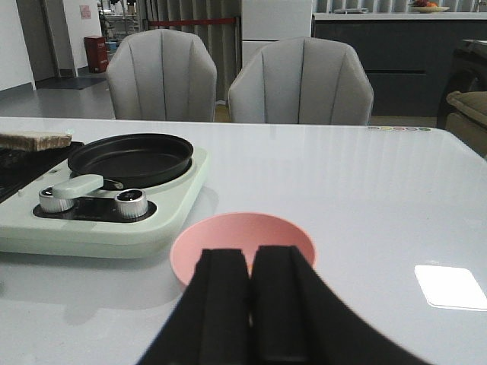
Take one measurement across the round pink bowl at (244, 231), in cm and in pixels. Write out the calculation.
Physical size ~ 13.0 cm
Opposite edges: (170, 255), (305, 233)
Size in pixels = sqrt((305 - 170)**2 + (255 - 233)**2) = 137 px
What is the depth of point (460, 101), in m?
1.500
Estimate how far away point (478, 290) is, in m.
0.371
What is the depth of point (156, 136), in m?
0.580
